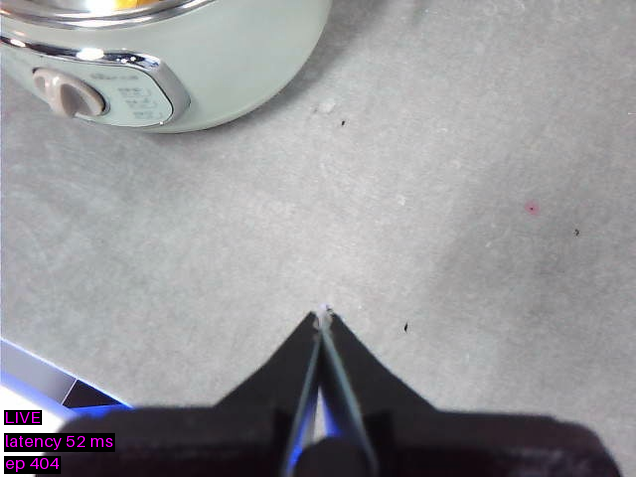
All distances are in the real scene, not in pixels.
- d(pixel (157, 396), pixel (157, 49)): 224 millimeters
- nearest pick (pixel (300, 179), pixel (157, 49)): Pixel (157, 49)
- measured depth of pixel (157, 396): 313 millimeters
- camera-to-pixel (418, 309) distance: 328 millimeters
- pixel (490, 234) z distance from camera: 341 millimeters
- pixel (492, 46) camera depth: 375 millimeters
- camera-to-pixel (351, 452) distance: 71 millimeters
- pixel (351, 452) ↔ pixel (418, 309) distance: 265 millimeters
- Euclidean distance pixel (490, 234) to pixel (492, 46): 161 millimeters
